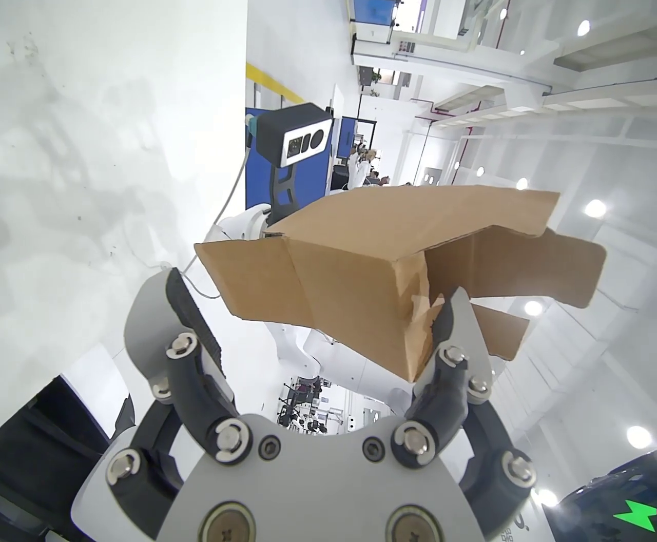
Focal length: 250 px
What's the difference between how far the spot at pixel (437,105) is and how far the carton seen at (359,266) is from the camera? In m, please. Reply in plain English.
With the carton seen at (359,266) set to zero depth, the spot at pixel (437,105) sits at 6.53 meters.

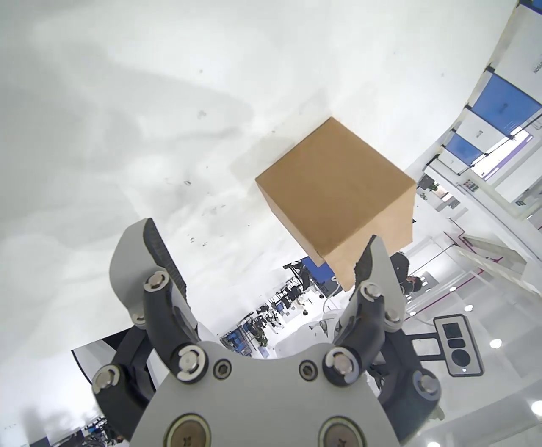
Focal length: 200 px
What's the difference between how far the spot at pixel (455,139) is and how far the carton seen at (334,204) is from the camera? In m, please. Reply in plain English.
With the carton seen at (334,204) set to zero depth, the spot at pixel (455,139) sits at 4.34 meters.

